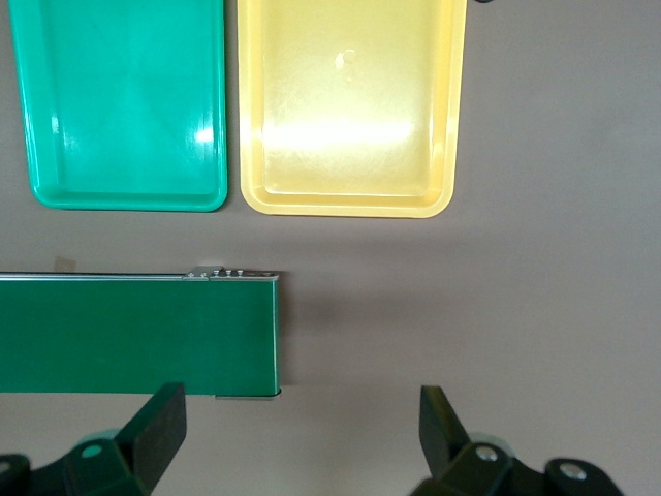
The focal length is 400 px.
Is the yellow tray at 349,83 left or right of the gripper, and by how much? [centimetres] 3.5 to the right
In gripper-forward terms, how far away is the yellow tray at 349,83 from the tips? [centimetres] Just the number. 36.5
